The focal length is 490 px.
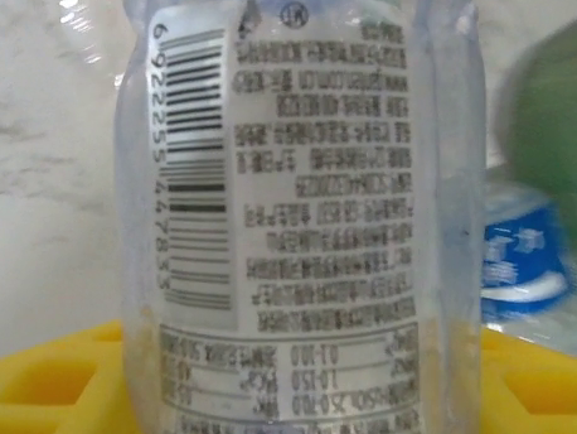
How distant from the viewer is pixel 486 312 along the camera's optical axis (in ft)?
0.739

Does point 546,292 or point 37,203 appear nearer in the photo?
point 37,203

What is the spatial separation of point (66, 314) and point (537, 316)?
0.198m

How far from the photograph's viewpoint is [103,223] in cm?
20.0

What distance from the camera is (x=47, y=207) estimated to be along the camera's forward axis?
0.627ft

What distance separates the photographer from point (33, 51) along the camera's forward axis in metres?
0.193

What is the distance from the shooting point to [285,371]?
0.059 m

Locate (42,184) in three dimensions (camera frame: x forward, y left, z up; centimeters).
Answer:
(19.1, 9.5, 1.3)

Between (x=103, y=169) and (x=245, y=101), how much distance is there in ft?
0.519

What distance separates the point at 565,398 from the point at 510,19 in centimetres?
31.2

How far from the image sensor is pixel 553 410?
72mm

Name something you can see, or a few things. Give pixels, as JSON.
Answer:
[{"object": "clear plastic bottle", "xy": [297, 136]}]

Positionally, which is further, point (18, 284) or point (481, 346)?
point (18, 284)

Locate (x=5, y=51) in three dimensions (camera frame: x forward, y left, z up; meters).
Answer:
(0.189, 0.110, 0.065)

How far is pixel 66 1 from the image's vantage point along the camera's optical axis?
200 millimetres

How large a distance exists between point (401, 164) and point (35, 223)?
0.167 meters

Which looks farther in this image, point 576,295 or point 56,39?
point 576,295

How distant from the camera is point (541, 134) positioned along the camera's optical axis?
0.265 meters
